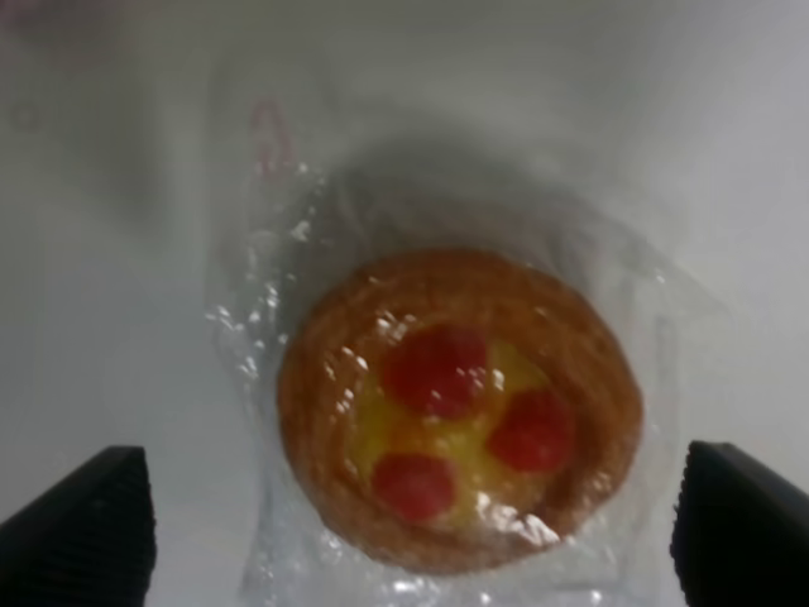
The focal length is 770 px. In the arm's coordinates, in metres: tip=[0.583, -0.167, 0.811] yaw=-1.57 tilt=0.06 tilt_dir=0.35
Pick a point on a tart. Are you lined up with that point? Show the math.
Tart: at (458, 410)
Where the gripper would land: (419, 421)
Gap right in the image ≈ 0.007 m
Gap up in the image ≈ 0.003 m
Image right, in the arm's axes = (cos(yaw), sin(yaw)) = (cos(-1.57), sin(-1.57)) = (0.001, -1.000)
Image up, in the arm's axes = (-sin(yaw), cos(yaw)) = (1.000, 0.001)
Move = gap right × image right + gap up × image up = 0.007 × (0.001, -1.000) + 0.003 × (1.000, 0.001) = (0.003, -0.007) m
New position = tip + move = (0.583, -0.167) + (0.003, -0.007) = (0.586, -0.174) m
Length of the move = √(0.003² + (-0.007)²) = 0.008 m
Lined up (within 0.02 m)? 0.008 < 0.02, so yes
